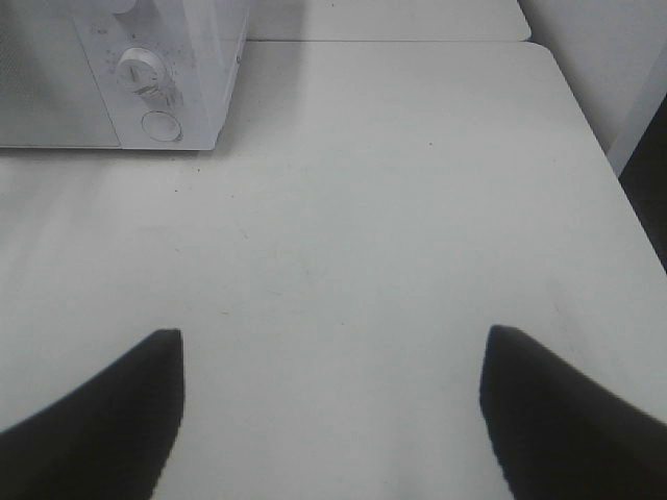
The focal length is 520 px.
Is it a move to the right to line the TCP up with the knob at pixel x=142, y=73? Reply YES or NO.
NO
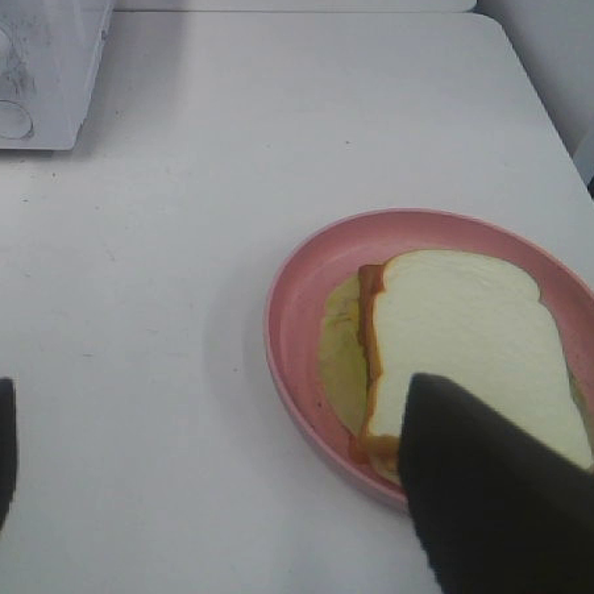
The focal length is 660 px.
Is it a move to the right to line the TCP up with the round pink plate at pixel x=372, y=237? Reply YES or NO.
YES
